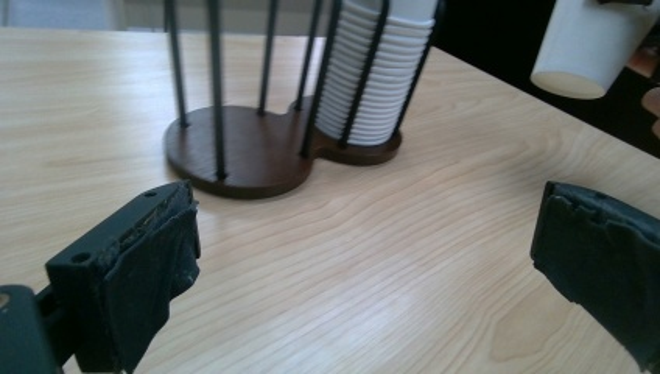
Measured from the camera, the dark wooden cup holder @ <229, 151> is 23.4 centimeters away.
